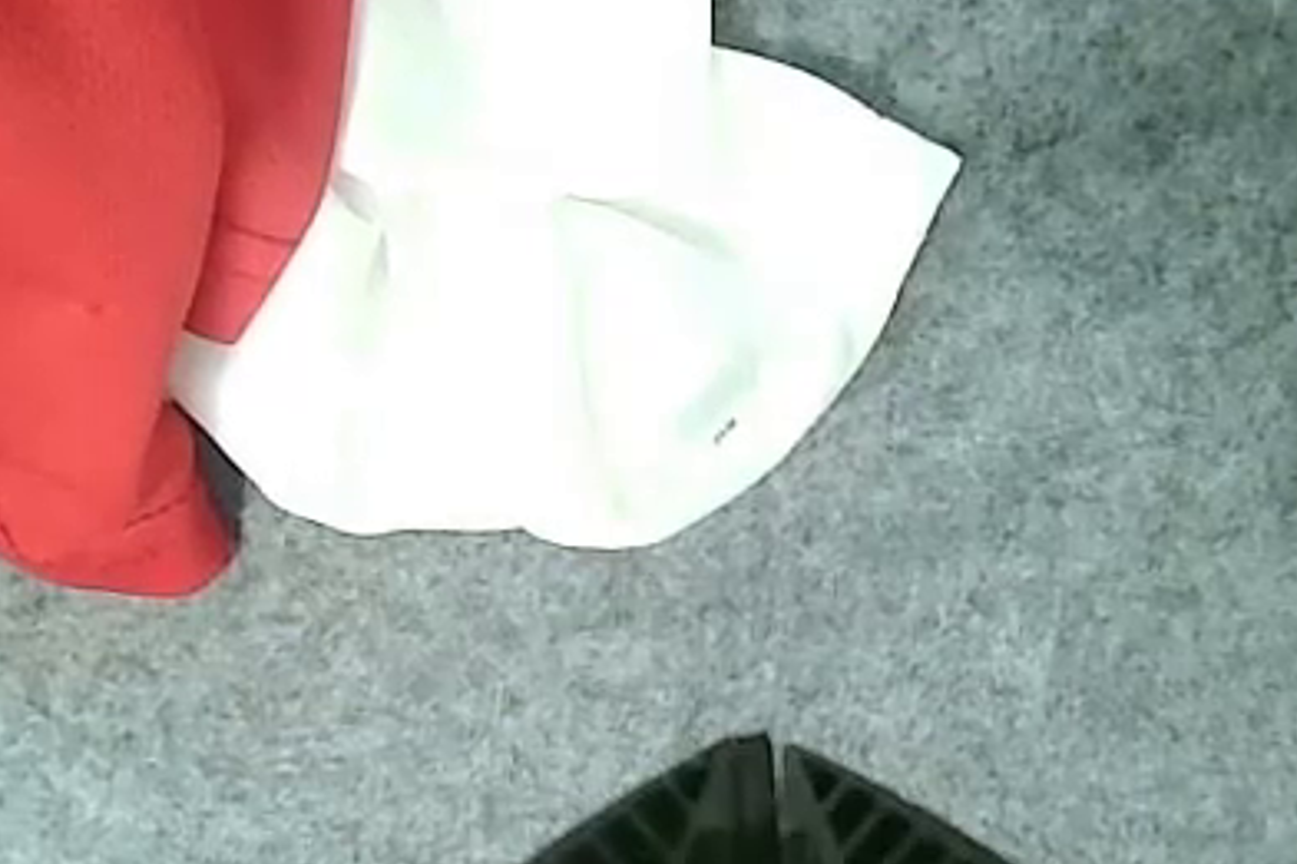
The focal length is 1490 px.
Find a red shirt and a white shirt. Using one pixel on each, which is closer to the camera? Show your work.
Red shirt: at (44, 124), depth ≈ 15.4 cm
White shirt: at (577, 289), depth ≈ 20.1 cm
Comparison: 15.4 < 20.1
Closer to the camera: red shirt
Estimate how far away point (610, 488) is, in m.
0.20
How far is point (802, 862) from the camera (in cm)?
12.0
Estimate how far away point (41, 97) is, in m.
0.15
